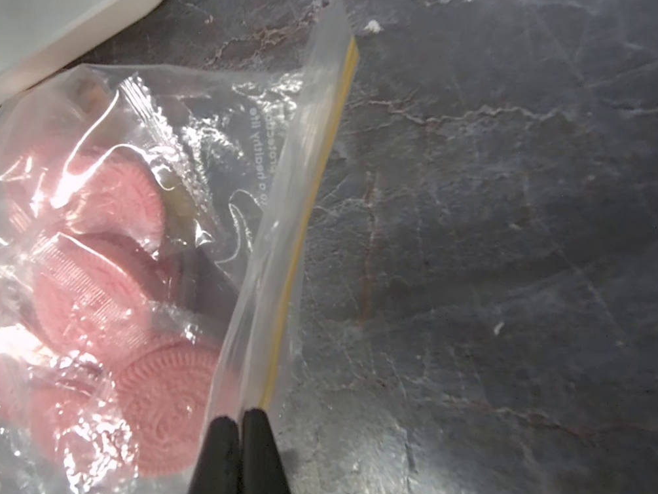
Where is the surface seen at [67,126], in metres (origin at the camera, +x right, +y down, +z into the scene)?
(-0.092, -0.040, 0.137)

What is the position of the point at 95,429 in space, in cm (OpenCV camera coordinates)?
(-7.5, 5.5, 13.4)

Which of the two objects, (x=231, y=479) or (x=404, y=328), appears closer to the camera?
(x=231, y=479)

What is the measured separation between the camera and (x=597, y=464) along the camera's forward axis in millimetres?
121

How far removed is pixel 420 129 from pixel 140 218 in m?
0.09

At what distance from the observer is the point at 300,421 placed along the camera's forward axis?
0.480ft

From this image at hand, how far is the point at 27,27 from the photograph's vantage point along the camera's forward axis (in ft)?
0.63

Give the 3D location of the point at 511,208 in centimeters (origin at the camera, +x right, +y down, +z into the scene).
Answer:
(4.5, -1.0, 12.5)

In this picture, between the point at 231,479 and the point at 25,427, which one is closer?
the point at 231,479

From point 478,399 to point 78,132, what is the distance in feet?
0.47

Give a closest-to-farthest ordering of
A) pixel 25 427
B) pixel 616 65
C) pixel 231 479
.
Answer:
1. pixel 231 479
2. pixel 616 65
3. pixel 25 427

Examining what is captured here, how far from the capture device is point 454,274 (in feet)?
0.43

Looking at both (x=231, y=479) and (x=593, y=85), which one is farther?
(x=593, y=85)

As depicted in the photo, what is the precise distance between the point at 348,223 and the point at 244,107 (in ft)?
0.16

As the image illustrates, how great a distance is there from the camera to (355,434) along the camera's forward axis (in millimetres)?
140

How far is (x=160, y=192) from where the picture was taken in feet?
0.46

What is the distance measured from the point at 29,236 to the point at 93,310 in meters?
0.04

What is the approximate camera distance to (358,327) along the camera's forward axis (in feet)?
0.46

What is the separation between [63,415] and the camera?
0.13 metres

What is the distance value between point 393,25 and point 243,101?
0.05 meters

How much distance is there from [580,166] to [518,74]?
0.085 feet

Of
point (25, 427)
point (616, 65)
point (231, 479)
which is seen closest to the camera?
point (231, 479)

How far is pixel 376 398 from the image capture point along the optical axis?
5.43 inches
